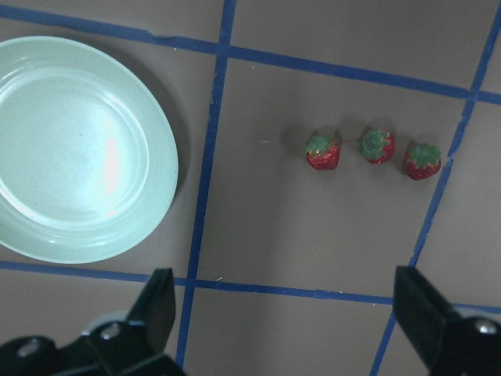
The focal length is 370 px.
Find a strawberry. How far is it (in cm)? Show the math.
Pixel: (322, 153)
Edge pixels: (305, 152), (340, 152)
Size in pixels = 340 - 305 = 35 px
Actual size: about 3.1 cm
Distance = focal length * actual size / size in pixels = 370 * 3.1 / 35 = 32.8 cm
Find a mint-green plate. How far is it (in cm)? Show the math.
Pixel: (89, 154)
Edge pixels: (88, 46), (88, 262)
Size in pixels = 262 - 46 = 216 px
Actual size: about 19.2 cm
Distance = focal length * actual size / size in pixels = 370 * 19.2 / 216 = 32.9 cm
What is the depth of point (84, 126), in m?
0.324
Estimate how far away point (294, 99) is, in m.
0.334
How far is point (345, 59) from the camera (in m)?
0.325
